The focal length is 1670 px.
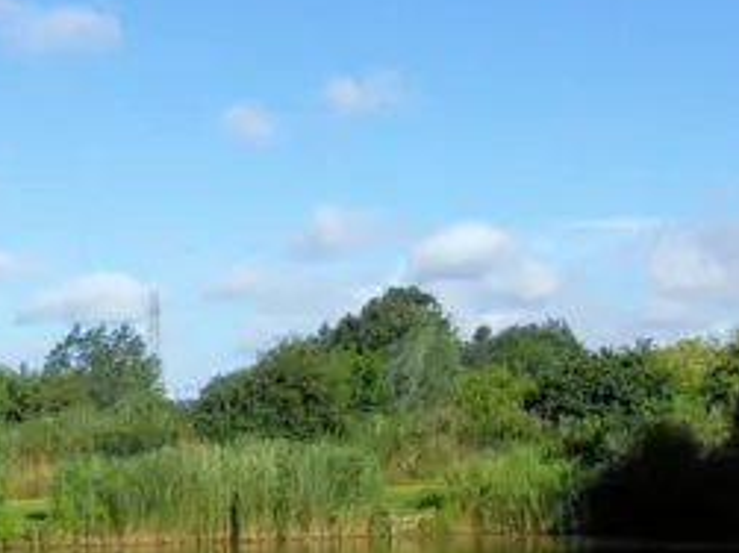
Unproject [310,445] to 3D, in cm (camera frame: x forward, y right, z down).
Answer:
(3194, -111, 321)

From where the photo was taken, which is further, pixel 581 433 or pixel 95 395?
pixel 95 395

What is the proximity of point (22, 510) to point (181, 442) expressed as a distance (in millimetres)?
4470

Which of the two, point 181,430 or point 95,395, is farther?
point 95,395

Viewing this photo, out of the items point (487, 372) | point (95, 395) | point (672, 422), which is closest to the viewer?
point (672, 422)

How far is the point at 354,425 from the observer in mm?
39717

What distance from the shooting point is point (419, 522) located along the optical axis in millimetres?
32484

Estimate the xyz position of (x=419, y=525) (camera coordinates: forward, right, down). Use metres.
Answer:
(32.42, 0.97, 4.80)

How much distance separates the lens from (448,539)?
3185cm

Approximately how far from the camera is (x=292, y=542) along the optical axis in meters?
30.6

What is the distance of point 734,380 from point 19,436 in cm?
1791

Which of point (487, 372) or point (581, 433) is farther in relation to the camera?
point (487, 372)

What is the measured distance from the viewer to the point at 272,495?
30151 millimetres

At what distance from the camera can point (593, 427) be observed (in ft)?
116

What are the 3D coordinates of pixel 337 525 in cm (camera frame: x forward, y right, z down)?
(3107, -59, 459)

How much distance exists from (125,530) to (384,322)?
3698 centimetres

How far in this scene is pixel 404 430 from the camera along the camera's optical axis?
125ft

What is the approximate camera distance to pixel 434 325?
209 feet

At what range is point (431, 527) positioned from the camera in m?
32.7

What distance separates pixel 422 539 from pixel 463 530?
1.77 m

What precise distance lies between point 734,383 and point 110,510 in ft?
59.0

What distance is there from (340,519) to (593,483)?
5442 mm

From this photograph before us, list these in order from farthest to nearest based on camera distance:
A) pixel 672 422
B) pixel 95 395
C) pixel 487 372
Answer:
pixel 95 395, pixel 487 372, pixel 672 422
